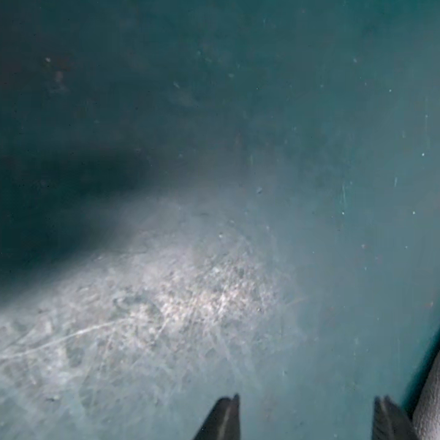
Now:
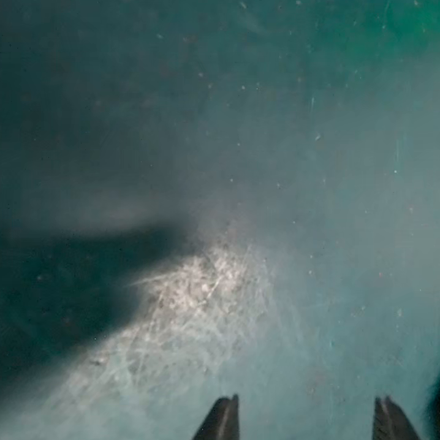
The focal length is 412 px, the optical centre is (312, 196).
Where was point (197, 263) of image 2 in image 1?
[143, 310]
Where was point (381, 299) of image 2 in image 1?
[336, 330]
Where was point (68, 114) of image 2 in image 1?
[16, 194]
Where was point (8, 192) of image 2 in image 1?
out of view
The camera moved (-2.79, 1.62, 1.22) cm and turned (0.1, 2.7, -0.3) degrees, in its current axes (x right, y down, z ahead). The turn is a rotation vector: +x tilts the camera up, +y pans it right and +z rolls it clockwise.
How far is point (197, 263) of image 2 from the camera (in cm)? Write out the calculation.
Match in image 1: (143, 310)
Lens distortion: small, but non-square pixels can throw off triangulation
Depth ≈ 11.7 cm
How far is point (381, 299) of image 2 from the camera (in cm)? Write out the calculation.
Match in image 1: (336, 330)
Lens distortion: small, but non-square pixels can throw off triangulation
Depth ≈ 17.5 cm
